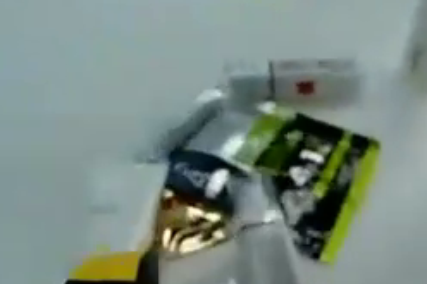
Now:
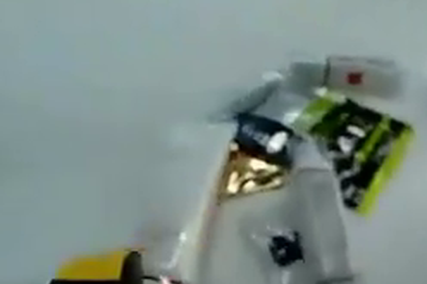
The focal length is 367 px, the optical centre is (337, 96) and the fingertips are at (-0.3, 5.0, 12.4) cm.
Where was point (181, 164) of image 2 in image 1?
[104, 221]
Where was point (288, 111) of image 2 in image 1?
[231, 136]
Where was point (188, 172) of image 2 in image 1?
[112, 232]
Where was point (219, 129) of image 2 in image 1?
[148, 172]
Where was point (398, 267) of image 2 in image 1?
out of view
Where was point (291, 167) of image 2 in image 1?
[234, 218]
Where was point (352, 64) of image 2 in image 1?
[300, 71]
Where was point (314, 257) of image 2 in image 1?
out of view
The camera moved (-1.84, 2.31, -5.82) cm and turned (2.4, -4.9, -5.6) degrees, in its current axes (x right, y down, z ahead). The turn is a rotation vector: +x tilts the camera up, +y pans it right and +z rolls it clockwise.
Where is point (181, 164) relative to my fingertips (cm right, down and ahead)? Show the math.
In image 1: (104, 221)
Lens distortion: too large to triangulate
Depth by eye ≈ 24.4 cm
Right of the camera ≈ -11.3 cm
Down from the camera ≈ 4.9 cm
Offset = (right, down, depth) − fingertips = (-11.3, 4.9, 24.4) − (-0.3, 5.0, 12.4) = (-11.0, -0.1, 12.0) cm
Is that point where the fingertips would close? no
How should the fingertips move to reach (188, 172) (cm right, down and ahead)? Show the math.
In image 1: (112, 232)
Lens distortion: too large to triangulate
Depth by eye ≈ 23.6 cm
Right of the camera ≈ -10.4 cm
Down from the camera ≈ 5.3 cm
Offset = (right, down, depth) − fingertips = (-10.4, 5.3, 23.6) − (-0.3, 5.0, 12.4) = (-10.1, 0.3, 11.2) cm
Is that point where the fingertips would close? no
